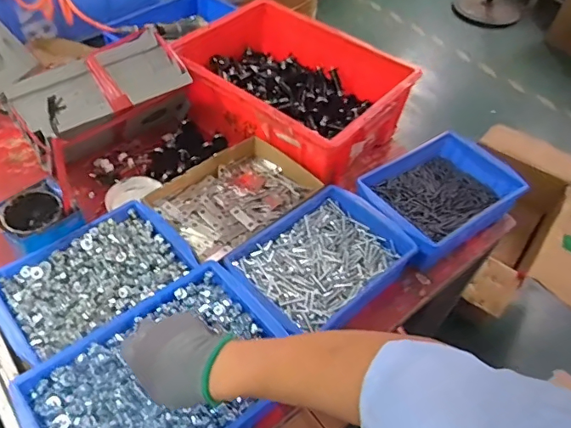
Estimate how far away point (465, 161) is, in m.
0.79
